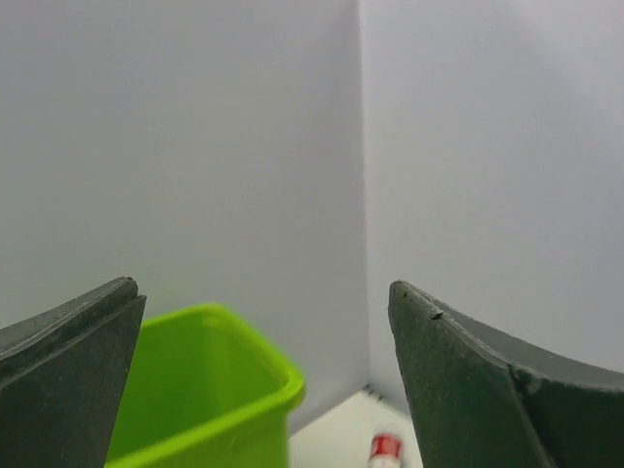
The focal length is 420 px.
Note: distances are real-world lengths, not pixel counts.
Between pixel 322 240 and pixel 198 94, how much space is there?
39.1 cm

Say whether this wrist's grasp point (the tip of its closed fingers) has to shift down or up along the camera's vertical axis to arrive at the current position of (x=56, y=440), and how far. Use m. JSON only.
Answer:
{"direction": "down", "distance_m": 0.027}

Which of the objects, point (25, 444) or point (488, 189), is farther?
point (488, 189)

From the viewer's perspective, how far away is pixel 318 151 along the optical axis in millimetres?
853

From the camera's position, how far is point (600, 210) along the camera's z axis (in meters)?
0.666

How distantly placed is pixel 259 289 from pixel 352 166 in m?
0.337

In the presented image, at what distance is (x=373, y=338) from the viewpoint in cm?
105.1

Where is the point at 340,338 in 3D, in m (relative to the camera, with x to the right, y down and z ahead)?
(0.065, 0.244, 0.988)

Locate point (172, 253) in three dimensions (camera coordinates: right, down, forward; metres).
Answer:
(-0.230, 0.031, 0.676)

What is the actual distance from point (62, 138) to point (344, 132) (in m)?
0.542

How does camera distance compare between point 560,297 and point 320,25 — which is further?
point 320,25

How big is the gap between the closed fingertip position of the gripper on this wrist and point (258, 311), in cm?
68.3

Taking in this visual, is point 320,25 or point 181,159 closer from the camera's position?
point 181,159

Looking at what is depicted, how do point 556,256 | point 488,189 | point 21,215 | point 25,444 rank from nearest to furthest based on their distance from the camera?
point 25,444, point 21,215, point 556,256, point 488,189

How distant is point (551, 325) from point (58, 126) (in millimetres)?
830

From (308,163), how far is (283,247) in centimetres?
17.4

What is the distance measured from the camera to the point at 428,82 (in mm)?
811

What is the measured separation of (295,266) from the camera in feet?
2.819

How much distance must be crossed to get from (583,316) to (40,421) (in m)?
0.798

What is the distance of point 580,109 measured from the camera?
0.659 metres

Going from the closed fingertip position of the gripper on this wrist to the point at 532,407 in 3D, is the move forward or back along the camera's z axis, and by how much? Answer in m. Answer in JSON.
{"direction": "back", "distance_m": 0.081}

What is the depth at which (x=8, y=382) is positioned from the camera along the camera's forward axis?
0.236 feet

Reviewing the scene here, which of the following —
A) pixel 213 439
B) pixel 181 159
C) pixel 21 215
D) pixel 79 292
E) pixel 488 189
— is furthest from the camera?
pixel 488 189

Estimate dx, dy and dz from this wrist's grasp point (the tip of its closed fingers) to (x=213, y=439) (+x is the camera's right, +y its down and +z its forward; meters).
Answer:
(-0.078, 0.180, 0.249)

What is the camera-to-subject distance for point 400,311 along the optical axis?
13.7 cm

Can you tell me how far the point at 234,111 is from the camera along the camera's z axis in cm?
71.3

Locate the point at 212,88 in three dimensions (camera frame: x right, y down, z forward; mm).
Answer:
(-164, -238, 679)
